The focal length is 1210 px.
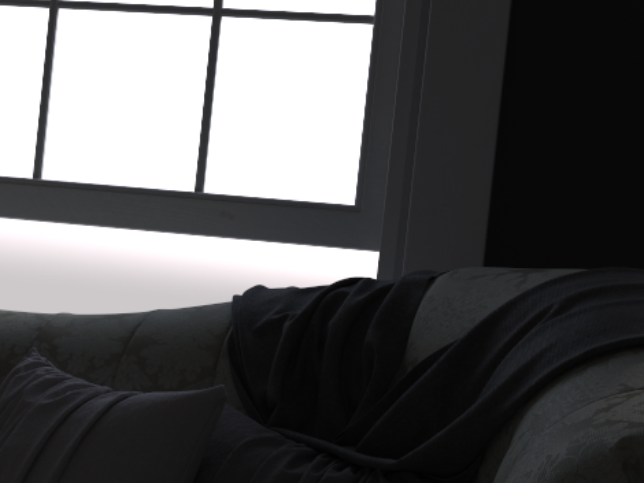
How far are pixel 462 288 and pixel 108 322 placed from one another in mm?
771

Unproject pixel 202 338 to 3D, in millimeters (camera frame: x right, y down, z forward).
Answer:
(-233, 189, 2350)

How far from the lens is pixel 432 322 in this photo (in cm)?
209

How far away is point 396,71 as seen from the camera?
2933 mm

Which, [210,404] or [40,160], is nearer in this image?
[210,404]

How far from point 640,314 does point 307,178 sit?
1410 mm

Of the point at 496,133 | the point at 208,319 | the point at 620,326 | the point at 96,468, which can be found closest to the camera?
the point at 620,326

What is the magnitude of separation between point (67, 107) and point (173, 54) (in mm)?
303

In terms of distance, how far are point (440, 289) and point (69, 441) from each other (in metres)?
0.70

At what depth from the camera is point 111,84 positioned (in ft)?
10.1

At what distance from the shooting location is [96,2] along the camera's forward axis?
3.08 m

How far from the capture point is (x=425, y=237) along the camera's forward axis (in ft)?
9.22

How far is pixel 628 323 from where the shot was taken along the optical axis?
165 cm

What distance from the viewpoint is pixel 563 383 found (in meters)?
1.60

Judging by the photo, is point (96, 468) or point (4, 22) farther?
point (4, 22)

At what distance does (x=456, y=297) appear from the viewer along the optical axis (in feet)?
6.88

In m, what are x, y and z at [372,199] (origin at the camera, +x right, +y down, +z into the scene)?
(0.12, -0.10, 2.92)

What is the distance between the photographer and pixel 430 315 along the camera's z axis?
2105 mm

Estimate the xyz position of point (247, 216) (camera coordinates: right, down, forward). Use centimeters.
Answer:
(-18, -6, 296)

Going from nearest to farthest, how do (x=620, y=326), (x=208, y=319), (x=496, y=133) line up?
1. (x=620, y=326)
2. (x=208, y=319)
3. (x=496, y=133)

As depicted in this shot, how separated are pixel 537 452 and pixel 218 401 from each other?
73 cm

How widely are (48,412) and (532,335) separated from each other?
0.83 m

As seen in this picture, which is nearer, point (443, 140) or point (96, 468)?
point (96, 468)
